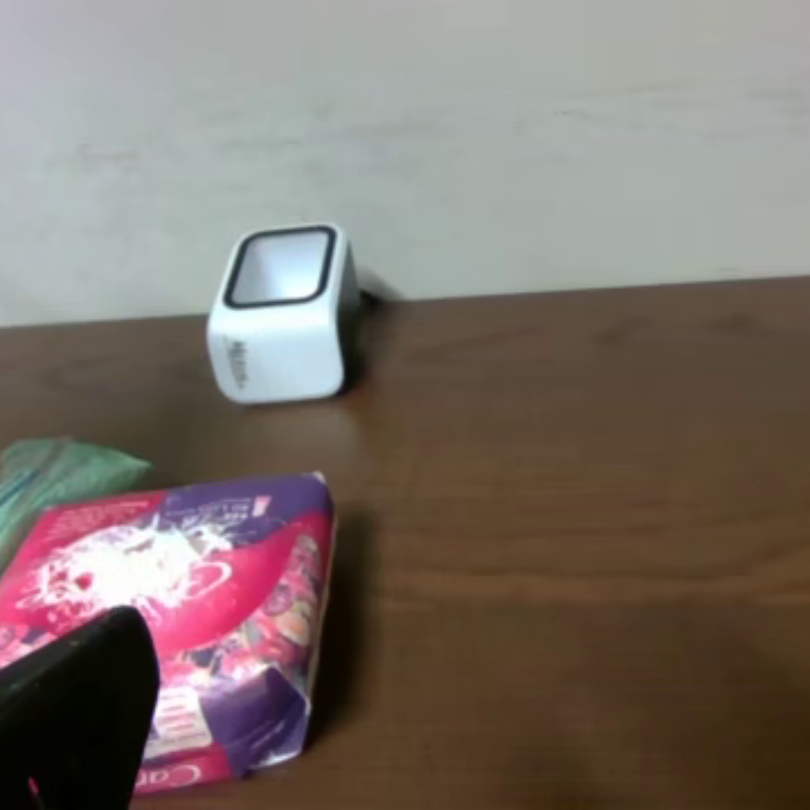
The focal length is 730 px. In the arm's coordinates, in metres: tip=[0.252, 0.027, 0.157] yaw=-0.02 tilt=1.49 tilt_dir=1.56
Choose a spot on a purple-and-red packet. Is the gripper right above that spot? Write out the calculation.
Purple-and-red packet: at (208, 552)
Spot straight below the gripper: below the image
Gap right in the image ≈ -0.128 m
Gap up in the image ≈ 0.146 m
Image right, in the arm's axes = (cos(yaw), sin(yaw)) = (cos(-0.02), sin(-0.02)) = (1.000, -0.020)
Image up, in the arm's axes = (-sin(yaw), cos(yaw)) = (0.020, 1.000)
Move = gap right * image right + gap up * image up = -0.128 * (1.000, -0.020) + 0.146 * (0.020, 1.000) = (-0.125, 0.149) m
Goal = tip + move = (0.252, 0.027) + (-0.125, 0.149) = (0.127, 0.176) m
Length of the move = sqrt((-0.125)^2 + 0.149^2) = 0.194 m
Lined up (within 0.02 m)? 0.194 >= 0.02, so no
